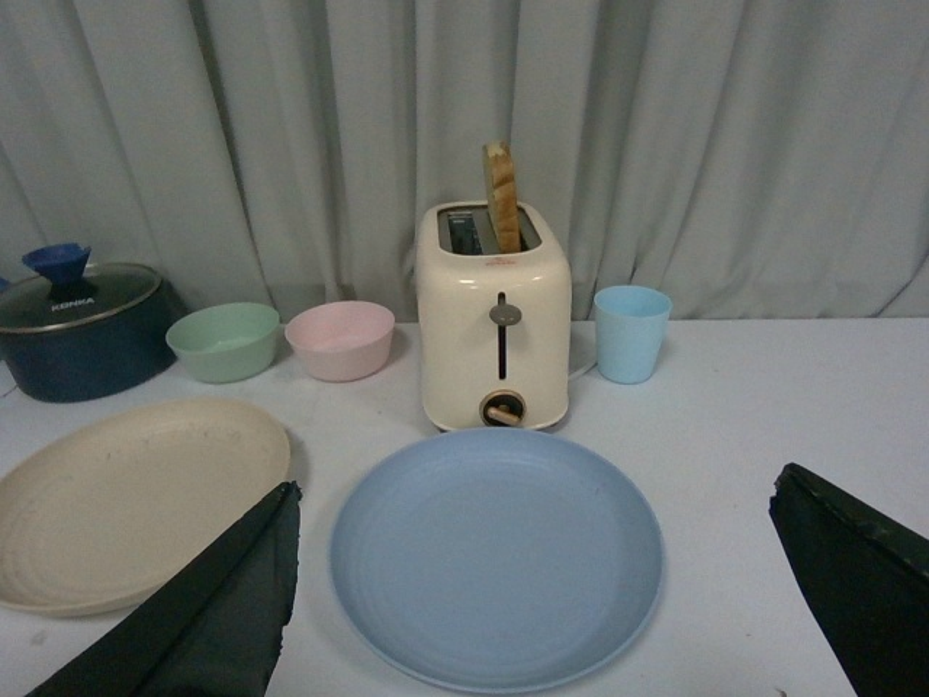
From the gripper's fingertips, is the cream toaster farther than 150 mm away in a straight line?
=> Yes.
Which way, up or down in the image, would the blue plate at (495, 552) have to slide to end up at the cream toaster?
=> Up.
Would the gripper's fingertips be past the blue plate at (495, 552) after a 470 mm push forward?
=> Yes.
